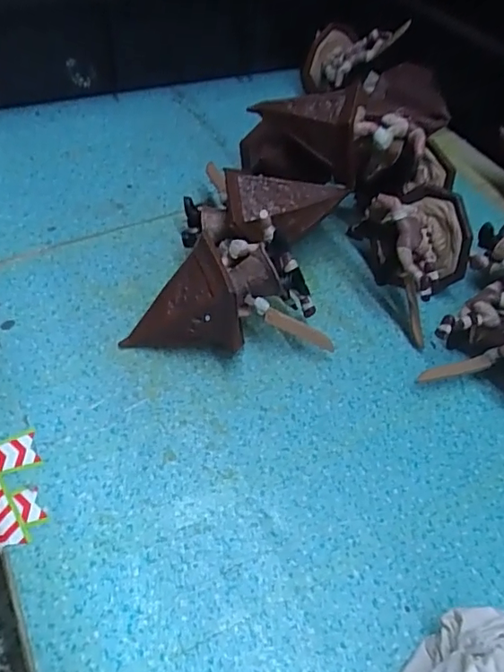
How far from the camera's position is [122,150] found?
435 mm

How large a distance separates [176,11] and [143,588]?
1.449 ft

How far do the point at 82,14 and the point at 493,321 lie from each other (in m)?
0.393

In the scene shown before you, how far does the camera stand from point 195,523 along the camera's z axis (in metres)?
0.247

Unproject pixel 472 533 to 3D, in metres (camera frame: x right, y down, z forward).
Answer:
(0.105, 0.094, 0.256)

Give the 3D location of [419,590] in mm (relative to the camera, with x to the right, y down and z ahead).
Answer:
(74, 112, 237)

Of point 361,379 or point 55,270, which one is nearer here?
point 361,379

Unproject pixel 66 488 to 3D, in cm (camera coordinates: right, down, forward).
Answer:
(-8.7, 7.2, 25.2)

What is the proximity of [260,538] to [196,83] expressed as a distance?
43.7cm

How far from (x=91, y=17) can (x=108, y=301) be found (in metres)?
0.265

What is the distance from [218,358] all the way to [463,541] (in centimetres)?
15.6

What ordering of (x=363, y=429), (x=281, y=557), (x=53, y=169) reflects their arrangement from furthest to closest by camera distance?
(x=53, y=169) > (x=363, y=429) > (x=281, y=557)

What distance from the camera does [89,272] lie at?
342 millimetres

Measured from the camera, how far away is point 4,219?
368 mm

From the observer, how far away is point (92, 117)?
1.507 feet

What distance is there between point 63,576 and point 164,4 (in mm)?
440

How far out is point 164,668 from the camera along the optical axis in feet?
0.691

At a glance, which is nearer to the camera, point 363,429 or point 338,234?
point 363,429

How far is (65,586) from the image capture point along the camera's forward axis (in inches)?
8.90

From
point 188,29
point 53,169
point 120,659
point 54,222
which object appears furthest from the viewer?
point 188,29

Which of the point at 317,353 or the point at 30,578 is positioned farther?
the point at 317,353

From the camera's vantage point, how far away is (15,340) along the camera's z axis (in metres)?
0.303

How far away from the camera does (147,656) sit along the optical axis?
8.38 inches
